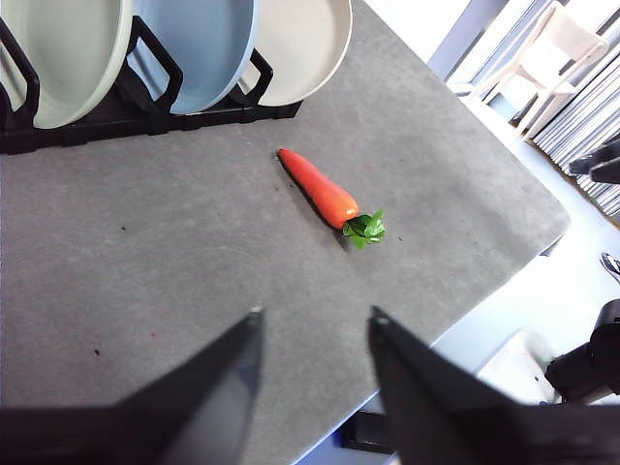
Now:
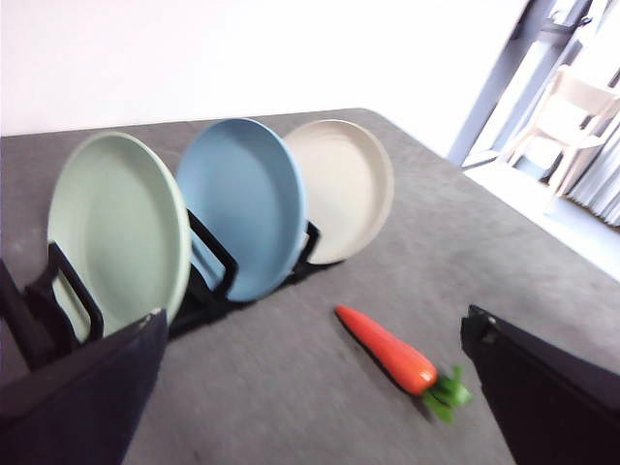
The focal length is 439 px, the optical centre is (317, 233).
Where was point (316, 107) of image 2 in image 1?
out of view
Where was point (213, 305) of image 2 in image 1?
[154, 114]
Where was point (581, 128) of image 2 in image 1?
[560, 73]
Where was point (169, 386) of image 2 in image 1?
[103, 172]
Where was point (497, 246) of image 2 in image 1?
[445, 138]
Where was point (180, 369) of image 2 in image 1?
[116, 162]
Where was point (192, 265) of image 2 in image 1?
[138, 77]
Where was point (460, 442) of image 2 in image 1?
[369, 271]
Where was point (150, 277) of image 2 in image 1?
[90, 52]
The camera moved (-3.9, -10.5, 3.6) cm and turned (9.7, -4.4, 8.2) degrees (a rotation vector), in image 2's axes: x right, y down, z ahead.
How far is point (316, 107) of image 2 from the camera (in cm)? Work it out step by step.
Same point in image 1: out of view, so can't triangulate
Depth ≈ 105.5 cm
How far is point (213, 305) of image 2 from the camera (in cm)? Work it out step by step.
Same point in image 1: (154, 114)
Lens distortion: small
Without the rotation = (154, 114) rotated by (-9.7, 4.4, -8.2) degrees = (186, 213)
Disparity in y = 213 − 305 = -92 px
Pixels from centre = 213 − 233 = -20 px
Depth = (focal length × move down − pixels from centre × move ahead) / disparity = (439 × (-10.5) − (-20) × 3.6) / (-92) = (-4609.5 − (-72)) / (-92) = -4537.5 / (-92) = 49.3 cm
